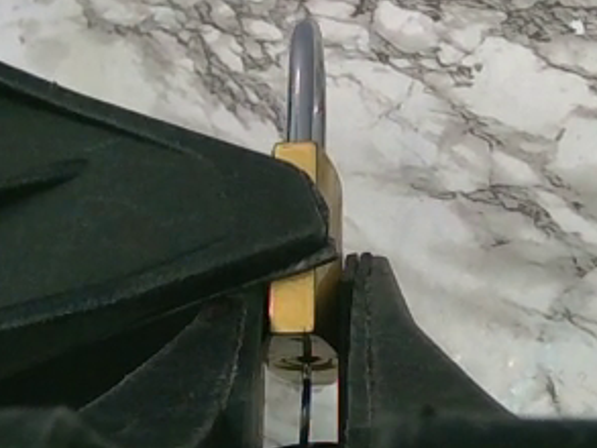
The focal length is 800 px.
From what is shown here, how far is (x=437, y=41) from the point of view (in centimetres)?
38.2

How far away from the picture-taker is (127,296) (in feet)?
0.36

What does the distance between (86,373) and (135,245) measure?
0.04 meters

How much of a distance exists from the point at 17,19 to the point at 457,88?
269 mm

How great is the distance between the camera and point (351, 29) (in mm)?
400

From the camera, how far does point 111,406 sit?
84 mm

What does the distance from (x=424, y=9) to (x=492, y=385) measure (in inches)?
7.37

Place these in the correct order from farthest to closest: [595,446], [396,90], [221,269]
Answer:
[396,90], [221,269], [595,446]

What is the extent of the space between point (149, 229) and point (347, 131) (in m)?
0.27

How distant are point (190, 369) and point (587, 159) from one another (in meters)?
0.28

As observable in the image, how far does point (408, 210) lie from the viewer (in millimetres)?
355

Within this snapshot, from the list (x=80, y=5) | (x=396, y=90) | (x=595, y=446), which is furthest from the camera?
(x=80, y=5)

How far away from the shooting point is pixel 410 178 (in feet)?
1.18

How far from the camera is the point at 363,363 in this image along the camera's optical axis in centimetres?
9.5

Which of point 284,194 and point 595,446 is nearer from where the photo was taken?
point 595,446

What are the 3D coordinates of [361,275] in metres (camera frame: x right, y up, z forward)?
(0.011, -0.008, 0.133)

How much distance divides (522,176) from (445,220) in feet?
0.13

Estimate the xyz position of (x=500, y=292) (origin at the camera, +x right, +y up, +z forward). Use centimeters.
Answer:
(8.4, -2.8, 32.9)

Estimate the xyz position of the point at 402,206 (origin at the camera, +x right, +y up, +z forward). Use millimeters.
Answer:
(47, 8, 357)

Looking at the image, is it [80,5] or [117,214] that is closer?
[117,214]

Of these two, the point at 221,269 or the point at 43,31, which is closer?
the point at 221,269

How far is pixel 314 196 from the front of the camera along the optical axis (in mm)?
119

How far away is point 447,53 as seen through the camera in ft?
1.24
